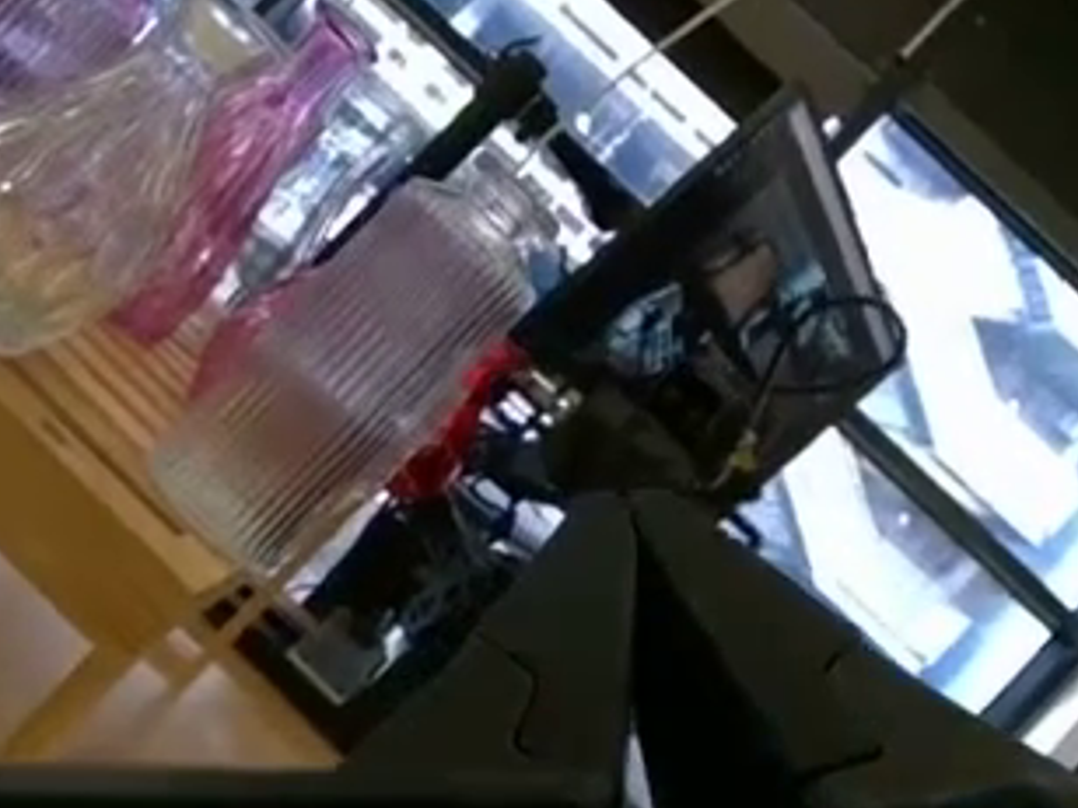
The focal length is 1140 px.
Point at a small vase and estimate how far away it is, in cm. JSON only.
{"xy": [50, 208], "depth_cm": 30.7}
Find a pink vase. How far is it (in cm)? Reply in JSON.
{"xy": [50, 12], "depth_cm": 43.6}
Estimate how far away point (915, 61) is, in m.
3.65
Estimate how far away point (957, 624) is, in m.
3.70
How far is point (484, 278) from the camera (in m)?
0.34
